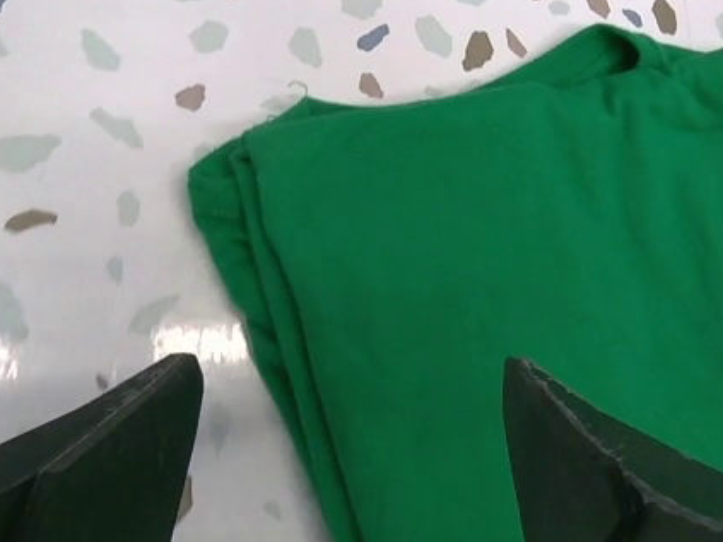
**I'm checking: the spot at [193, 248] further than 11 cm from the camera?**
yep

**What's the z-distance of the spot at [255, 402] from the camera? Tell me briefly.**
The spot at [255, 402] sits 22 cm from the camera.

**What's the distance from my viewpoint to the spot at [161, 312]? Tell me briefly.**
The spot at [161, 312] lies at roughly 21 cm from the camera.

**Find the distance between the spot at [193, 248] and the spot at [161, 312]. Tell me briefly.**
Going straight from the spot at [193, 248] to the spot at [161, 312] covers 2 cm.

